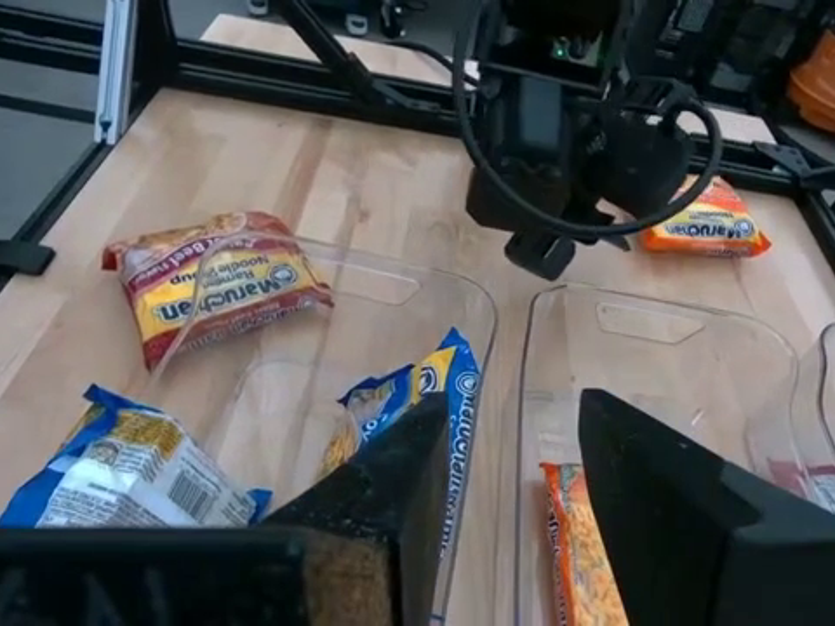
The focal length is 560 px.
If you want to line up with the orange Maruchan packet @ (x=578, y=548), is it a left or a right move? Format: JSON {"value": "right"}
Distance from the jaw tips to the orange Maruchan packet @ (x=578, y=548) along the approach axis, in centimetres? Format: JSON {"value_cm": 15.2}
